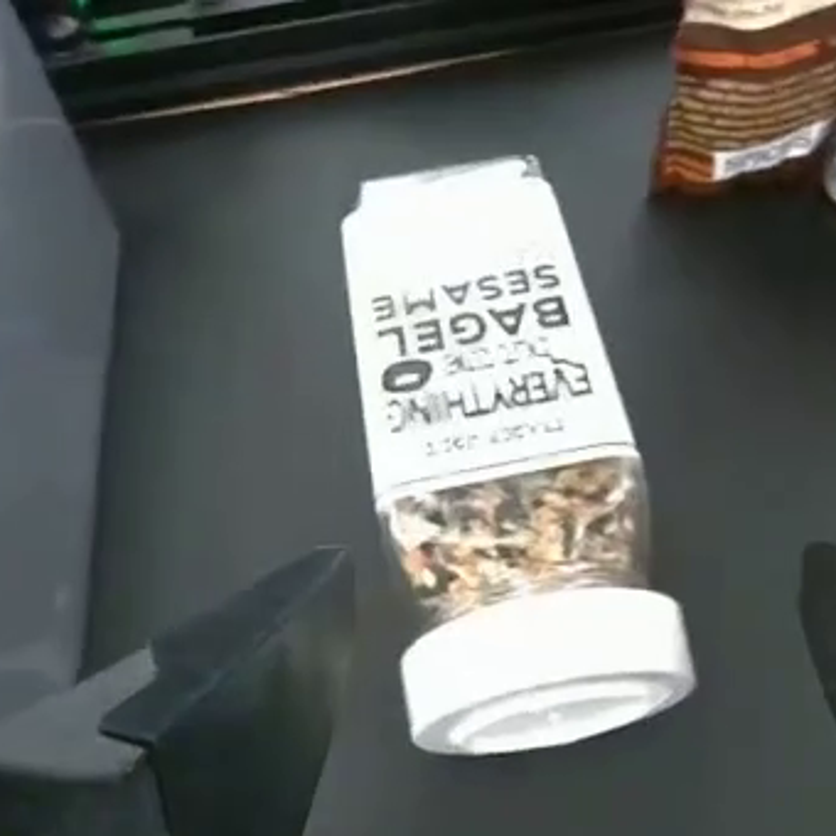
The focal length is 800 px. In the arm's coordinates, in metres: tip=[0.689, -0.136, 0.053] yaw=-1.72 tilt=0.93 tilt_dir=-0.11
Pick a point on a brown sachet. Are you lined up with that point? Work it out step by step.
Brown sachet: pixel (765, 50)
Where the gripper would land if lowered vertically: (569, 598)
Gap right in the image ≈ 0.049 m
Gap up in the image ≈ 0.121 m
Image right, in the arm's axes = (cos(yaw), sin(yaw)) = (cos(-1.72), sin(-1.72)) = (-0.149, -0.989)
Image up, in the arm's axes = (-sin(yaw), cos(yaw)) = (0.989, -0.149)
Move = gap right × image right + gap up × image up = 0.049 × (-0.149, -0.989) + 0.121 × (0.989, -0.149) = (0.112, -0.066) m
New position = tip + move = (0.689, -0.136) + (0.112, -0.066) = (0.801, -0.202) m
Distance to move = √(0.112² + (-0.066)²) = 0.130 m
Lined up (within 0.02 m)? 0.130 ≥ 0.02, so no
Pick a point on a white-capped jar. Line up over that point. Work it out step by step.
White-capped jar: pixel (547, 660)
Where the gripper would land if lowered vertically: (569, 598)
Gap right in the image ≈ -0.003 m
Gap up in the image ≈ -0.009 m
Image right, in the arm's axes = (cos(yaw), sin(yaw)) = (cos(-1.72), sin(-1.72)) = (-0.149, -0.989)
Image up, in the arm's axes = (-sin(yaw), cos(yaw)) = (0.989, -0.149)
Move = gap right × image right + gap up × image up = -0.003 × (-0.149, -0.989) + (-0.009) × (0.989, -0.149) = (-0.008, 0.004) m
New position = tip + move = (0.689, -0.136) + (-0.008, 0.004) = (0.681, -0.132) m
Distance to move = √((-0.008)² + 0.004²) = 0.009 m
Lined up to begin with (within 0.02 m)? 0.009 < 0.02, so yes
